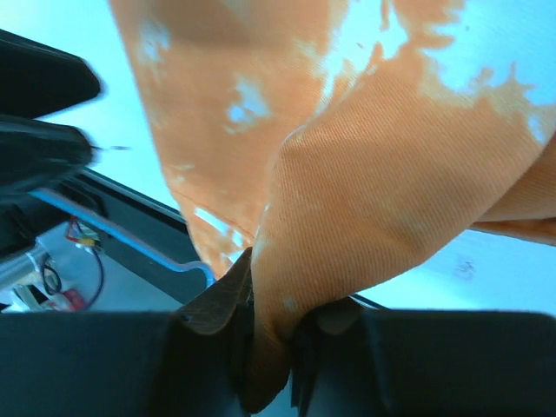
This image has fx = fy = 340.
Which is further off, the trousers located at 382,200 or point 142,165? point 142,165
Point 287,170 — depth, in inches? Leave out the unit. 3.6
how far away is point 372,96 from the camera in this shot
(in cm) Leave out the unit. 9.4
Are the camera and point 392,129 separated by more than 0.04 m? yes
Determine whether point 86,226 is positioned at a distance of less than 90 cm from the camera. yes
